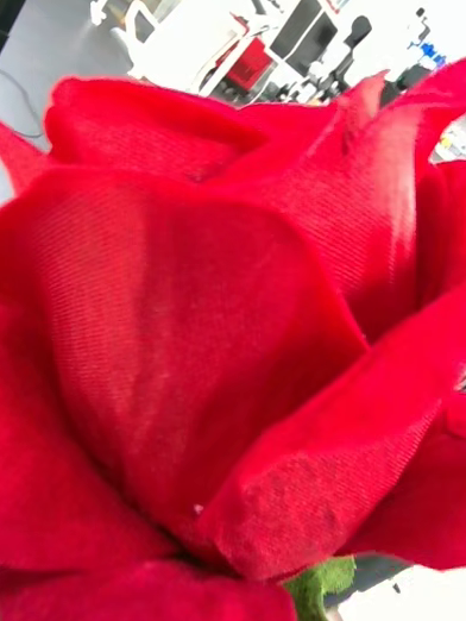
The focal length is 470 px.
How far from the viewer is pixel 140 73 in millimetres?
2686

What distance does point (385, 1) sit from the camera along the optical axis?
15.438ft

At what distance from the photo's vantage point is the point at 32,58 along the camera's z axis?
112.90 inches

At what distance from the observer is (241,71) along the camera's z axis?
5.577 m

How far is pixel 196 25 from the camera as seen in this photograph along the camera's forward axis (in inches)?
98.43

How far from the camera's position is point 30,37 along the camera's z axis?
304.9cm

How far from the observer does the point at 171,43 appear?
2.572 m

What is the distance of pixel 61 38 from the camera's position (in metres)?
3.375
